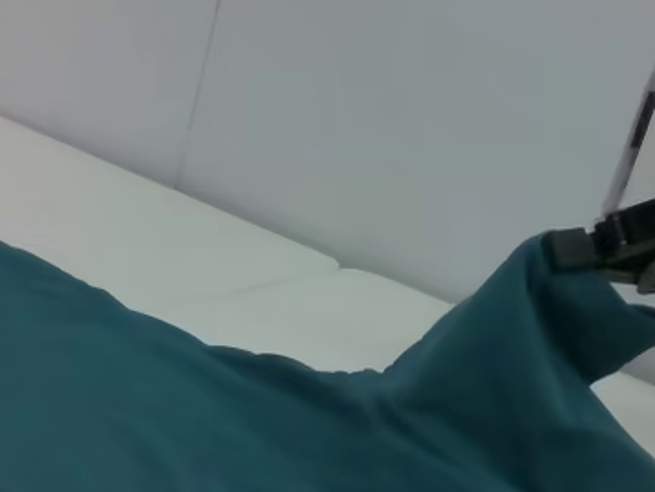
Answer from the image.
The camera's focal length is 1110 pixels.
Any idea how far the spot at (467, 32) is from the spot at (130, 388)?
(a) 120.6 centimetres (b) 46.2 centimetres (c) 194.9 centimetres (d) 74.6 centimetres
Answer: b
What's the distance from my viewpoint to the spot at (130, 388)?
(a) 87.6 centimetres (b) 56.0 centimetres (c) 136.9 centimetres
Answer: b
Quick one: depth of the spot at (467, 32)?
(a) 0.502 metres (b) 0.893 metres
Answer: b
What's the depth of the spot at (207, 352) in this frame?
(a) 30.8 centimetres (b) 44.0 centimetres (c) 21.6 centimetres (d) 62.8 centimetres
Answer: d
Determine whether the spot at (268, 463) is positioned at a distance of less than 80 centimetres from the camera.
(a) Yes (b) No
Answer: a
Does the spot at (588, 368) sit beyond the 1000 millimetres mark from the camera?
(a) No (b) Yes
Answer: a
